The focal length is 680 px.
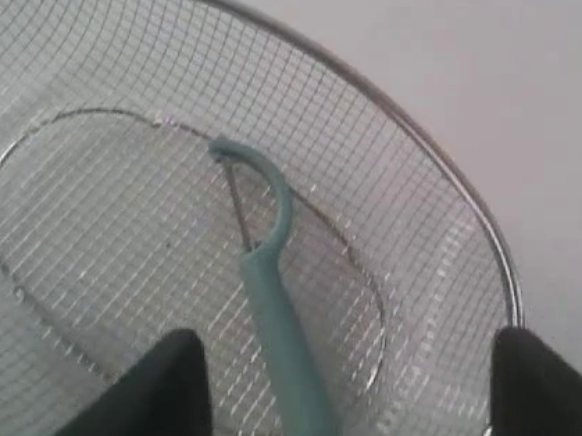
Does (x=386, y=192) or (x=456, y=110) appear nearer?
(x=386, y=192)

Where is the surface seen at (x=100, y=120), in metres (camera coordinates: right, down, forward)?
(-0.099, -0.051, 0.366)

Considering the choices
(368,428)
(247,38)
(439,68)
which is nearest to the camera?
(368,428)

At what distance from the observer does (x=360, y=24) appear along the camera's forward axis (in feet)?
1.32

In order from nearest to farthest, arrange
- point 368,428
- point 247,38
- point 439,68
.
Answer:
point 368,428, point 247,38, point 439,68

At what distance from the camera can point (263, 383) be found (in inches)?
12.90

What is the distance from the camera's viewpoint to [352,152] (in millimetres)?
349

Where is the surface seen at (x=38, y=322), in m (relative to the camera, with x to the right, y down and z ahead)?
(-0.116, 0.048, 0.330)

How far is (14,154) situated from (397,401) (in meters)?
0.22

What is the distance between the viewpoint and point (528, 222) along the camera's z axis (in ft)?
1.21

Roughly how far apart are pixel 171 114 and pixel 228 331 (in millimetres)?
120

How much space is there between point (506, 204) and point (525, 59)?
98 mm

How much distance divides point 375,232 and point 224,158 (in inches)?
3.49

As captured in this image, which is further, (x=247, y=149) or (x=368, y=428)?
(x=247, y=149)

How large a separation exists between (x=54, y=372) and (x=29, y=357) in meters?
0.01

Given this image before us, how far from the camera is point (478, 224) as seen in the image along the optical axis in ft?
1.00

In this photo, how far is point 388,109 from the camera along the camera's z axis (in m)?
0.32

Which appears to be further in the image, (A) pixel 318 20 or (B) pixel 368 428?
(A) pixel 318 20

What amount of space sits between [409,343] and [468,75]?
6.52 inches

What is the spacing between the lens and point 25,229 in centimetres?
34.4

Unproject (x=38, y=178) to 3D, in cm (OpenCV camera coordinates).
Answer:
(-12.5, -2.0, 35.3)

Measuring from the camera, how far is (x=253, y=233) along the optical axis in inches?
13.87

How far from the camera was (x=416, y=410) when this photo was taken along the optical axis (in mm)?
314
